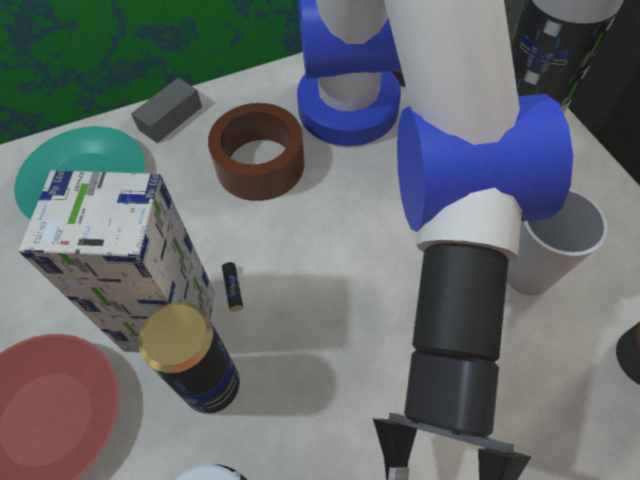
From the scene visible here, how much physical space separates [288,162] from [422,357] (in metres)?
0.271

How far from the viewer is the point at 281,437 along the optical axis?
46.4 centimetres

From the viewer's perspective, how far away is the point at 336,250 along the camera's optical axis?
560 mm

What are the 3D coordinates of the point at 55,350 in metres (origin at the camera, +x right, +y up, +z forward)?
(-0.248, -0.103, 0.494)

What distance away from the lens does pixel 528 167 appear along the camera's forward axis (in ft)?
1.187

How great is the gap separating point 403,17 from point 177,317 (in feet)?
0.836

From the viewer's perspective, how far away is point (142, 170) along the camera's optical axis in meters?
0.601

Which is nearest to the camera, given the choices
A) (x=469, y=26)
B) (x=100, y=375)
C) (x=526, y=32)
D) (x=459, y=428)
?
(x=469, y=26)

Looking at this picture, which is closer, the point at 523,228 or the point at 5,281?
the point at 523,228

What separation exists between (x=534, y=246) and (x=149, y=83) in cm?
72.5

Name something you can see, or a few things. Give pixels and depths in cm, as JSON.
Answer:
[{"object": "battery", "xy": [232, 287], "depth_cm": 52.5}, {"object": "can", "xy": [190, 356], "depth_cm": 36.5}]

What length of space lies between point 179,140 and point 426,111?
1.227ft

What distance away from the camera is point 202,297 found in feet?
1.603

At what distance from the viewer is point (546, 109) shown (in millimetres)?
371

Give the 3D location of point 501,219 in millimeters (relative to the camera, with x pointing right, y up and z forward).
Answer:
(125, 14, 364)

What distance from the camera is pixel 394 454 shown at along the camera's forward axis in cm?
38.3

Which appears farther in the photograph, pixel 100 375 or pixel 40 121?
pixel 40 121

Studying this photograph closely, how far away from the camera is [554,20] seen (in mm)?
509
